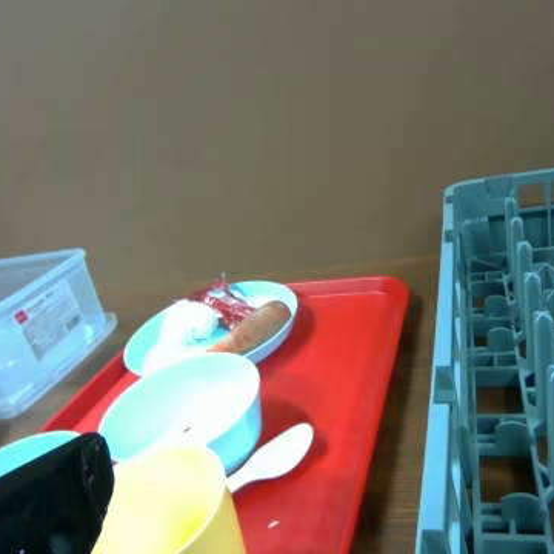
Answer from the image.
- Suppose the photo is turned upside down. Does the yellow cup @ (171, 508) end up nearer the top than the carrot @ (266, 320)?
- Yes
- If the photo were rotated 180 degrees, which side would the yellow cup @ (171, 508) end up on, left or right?
- Right
- A guess about which side of the carrot @ (266, 320) the yellow cup @ (171, 508) is on turned out incorrect. Which side was guessed, left or right?
- Right
